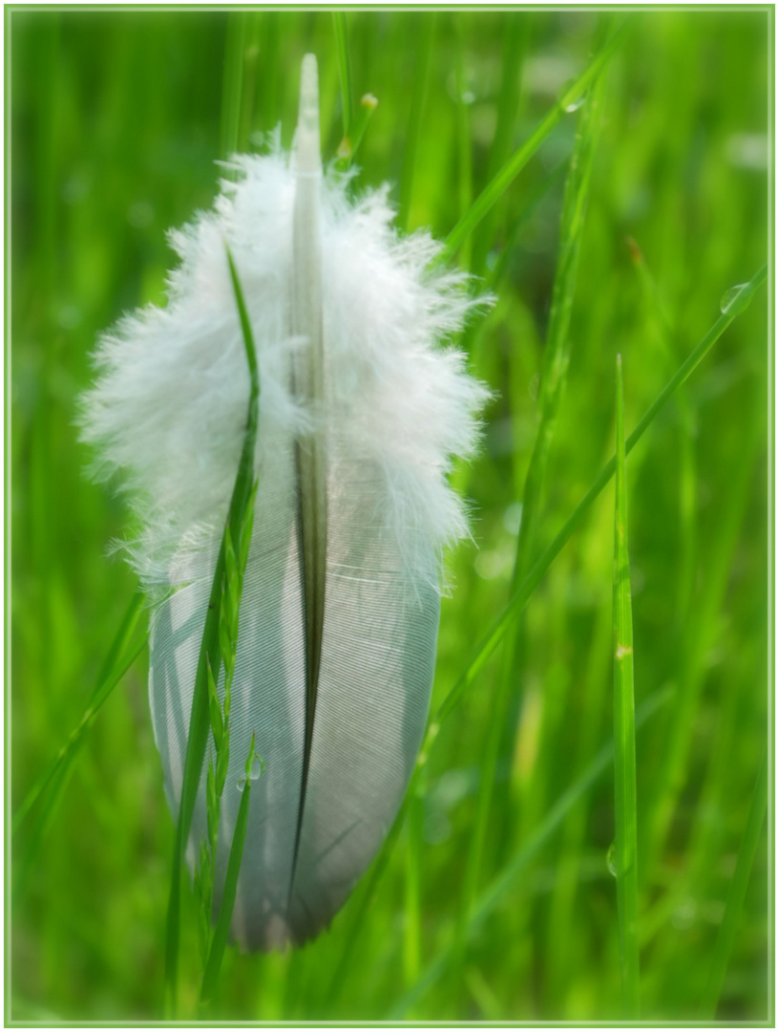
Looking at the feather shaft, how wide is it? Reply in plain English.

The feather shaft is roughly 0.2 centimeters across.

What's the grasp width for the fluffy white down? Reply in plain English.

Width-wise, the fluffy white down comes in at 3.3 centimeters.

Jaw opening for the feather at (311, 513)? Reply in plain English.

The real width of the feather at (311, 513) is roughly 2.8 centimeters.

